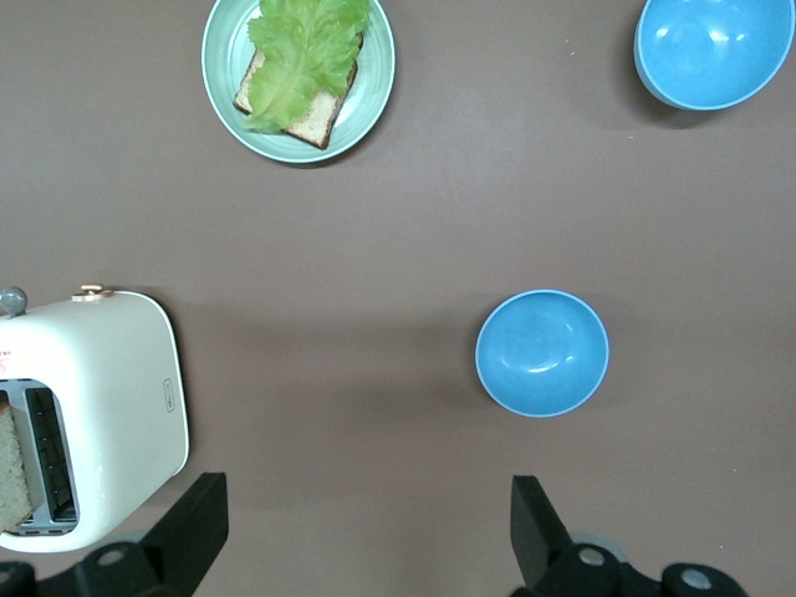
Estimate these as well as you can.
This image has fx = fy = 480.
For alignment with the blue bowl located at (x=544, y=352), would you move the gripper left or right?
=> right
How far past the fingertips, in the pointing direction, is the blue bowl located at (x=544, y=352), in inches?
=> about 14.5 inches
